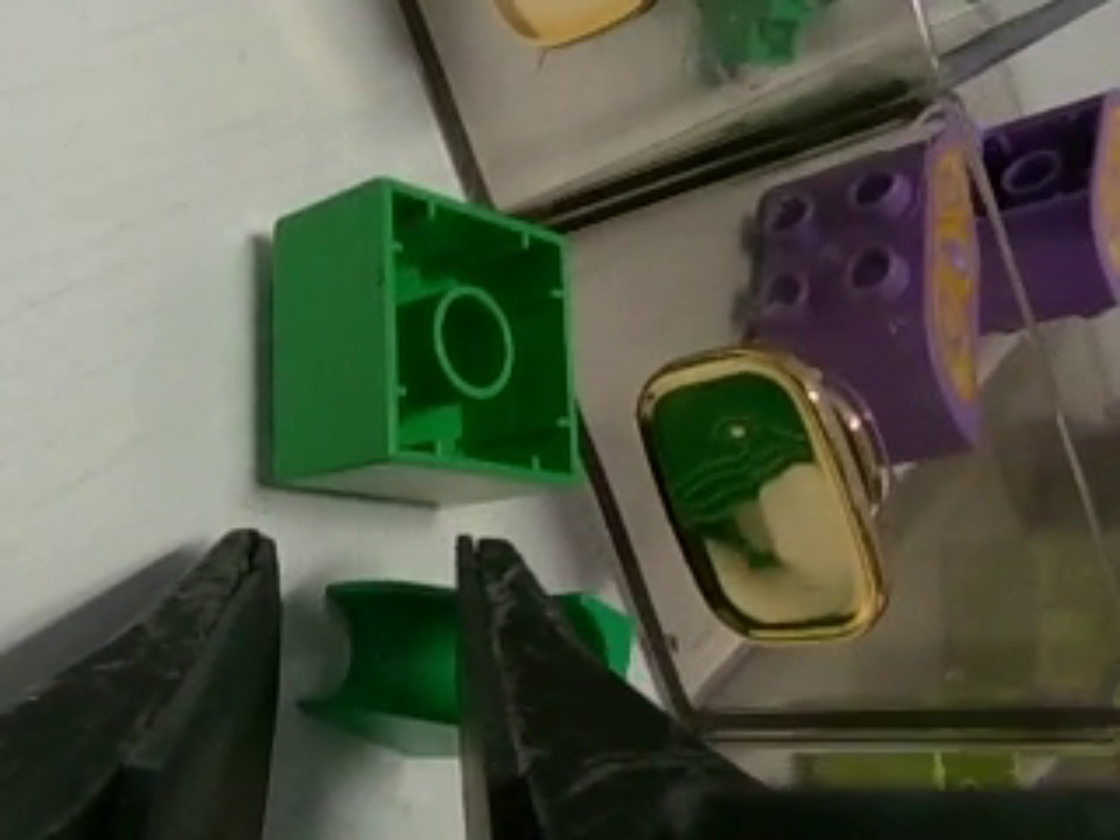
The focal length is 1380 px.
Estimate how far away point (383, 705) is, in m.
0.15
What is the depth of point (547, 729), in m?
0.10
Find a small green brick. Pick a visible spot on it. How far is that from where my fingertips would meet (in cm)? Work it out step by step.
Where the fingertips would meet: pixel (365, 567), depth ≈ 14.9 cm
Small green brick: pixel (421, 320), depth ≈ 15.2 cm
Ahead = object depth − fingertip depth = 15.2 − 14.9 = 0.3 cm
Right of the fingertips ≈ 0.6 cm
Down from the fingertips ≈ -2.7 cm
Total distance = √(ahead² + right² + down²) = √(0.3² + 0.6² + (-2.7)²) = 2.8 cm
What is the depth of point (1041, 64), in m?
0.37
